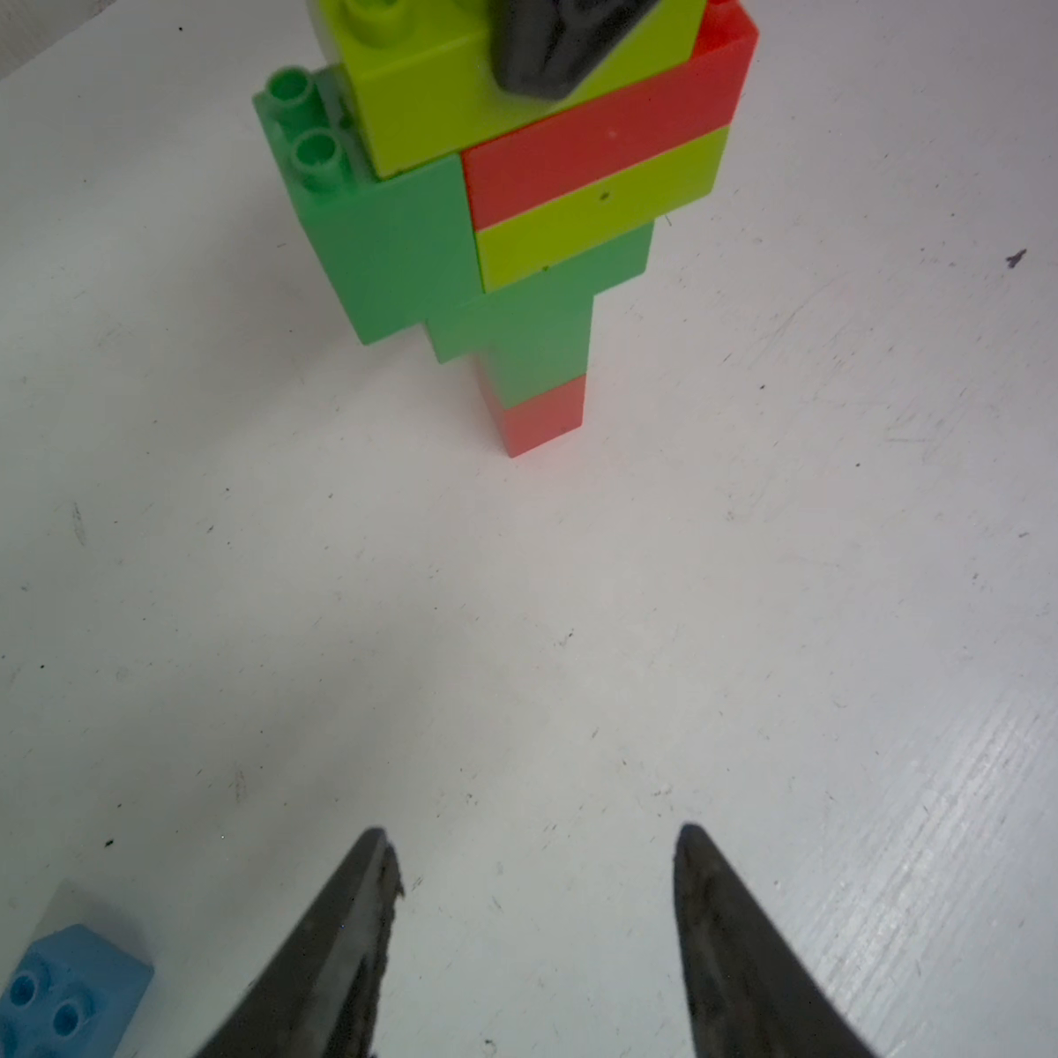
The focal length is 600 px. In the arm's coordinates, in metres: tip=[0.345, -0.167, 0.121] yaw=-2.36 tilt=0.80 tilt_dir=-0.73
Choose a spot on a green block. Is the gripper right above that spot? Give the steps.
Green block: pixel (389, 233)
Where the gripper would land: (558, 793)
Offset right in the image ≈ -0.024 m
Offset up in the image ≈ 0.094 m
Image right, in the arm's axes = (cos(yaw), sin(yaw)) = (cos(-2.36), sin(-2.36)) = (-0.710, -0.704)
Image up, in the arm's axes = (-sin(yaw), cos(yaw)) = (0.704, -0.710)
Move = offset right * image right + offset up * image up = -0.024 * (-0.710, -0.704) + 0.094 * (0.704, -0.710) = (0.083, -0.050) m
Goal = tip + move = (0.345, -0.167) + (0.083, -0.050) = (0.428, -0.217) m
Distance to move = sqrt(0.083^2 + (-0.050)^2) = 0.097 m
Lined up (within 0.02 m)? 0.097 >= 0.02, so no
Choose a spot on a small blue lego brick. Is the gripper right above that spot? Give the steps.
Small blue lego brick: pixel (78, 982)
Where the gripper would land: (558, 793)
Offset right in the image ≈ -0.141 m
Offset up in the image ≈ -0.046 m
Image right, in the arm's axes = (cos(yaw), sin(yaw)) = (cos(-2.36), sin(-2.36)) = (-0.710, -0.704)
Image up, in the arm's axes = (-sin(yaw), cos(yaw)) = (0.704, -0.710)
Move = offset right * image right + offset up * image up = -0.141 * (-0.710, -0.704) + (-0.046) * (0.704, -0.710) = (0.068, 0.132) m
Goal = tip + move = (0.345, -0.167) + (0.068, 0.132) = (0.413, -0.035) m
Distance to move = sqrt(0.068^2 + 0.132^2) = 0.148 m
Lined up (within 0.02 m)? 0.148 >= 0.02, so no
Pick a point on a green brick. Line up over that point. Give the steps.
Green brick: pixel (559, 229)
Where the gripper would land: (558, 793)
Offset right in the image ≈ 0.006 m
Offset up in the image ≈ 0.107 m
Image right, in the arm's axes = (cos(yaw), sin(yaw)) = (cos(-2.36), sin(-2.36)) = (-0.710, -0.704)
Image up, in the arm's axes = (-sin(yaw), cos(yaw)) = (0.704, -0.710)
Move = offset right * image right + offset up * image up = 0.006 * (-0.710, -0.704) + 0.107 * (0.704, -0.710) = (0.071, -0.080) m
Goal = tip + move = (0.345, -0.167) + (0.071, -0.080) = (0.416, -0.247) m
Distance to move = sqrt(0.071^2 + (-0.080)^2) = 0.107 m
Lined up to begin with (within 0.02 m)? 0.107 >= 0.02, so no
